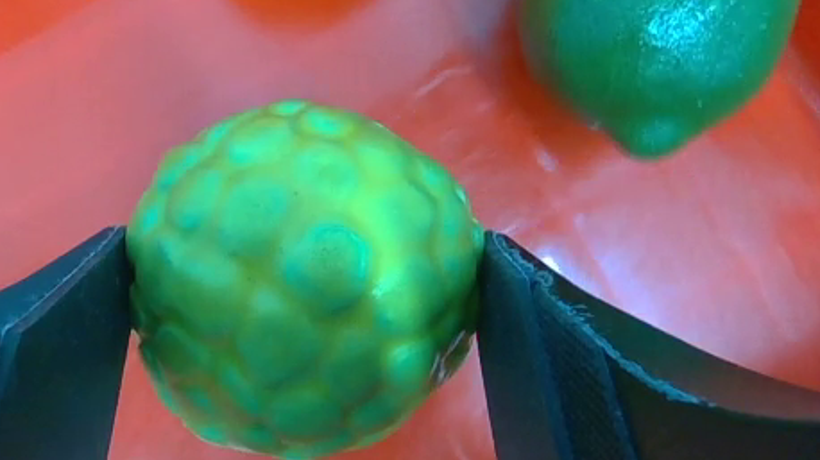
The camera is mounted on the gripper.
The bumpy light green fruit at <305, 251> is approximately 68 mm in width.
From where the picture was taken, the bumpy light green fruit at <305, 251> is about 117 mm away.
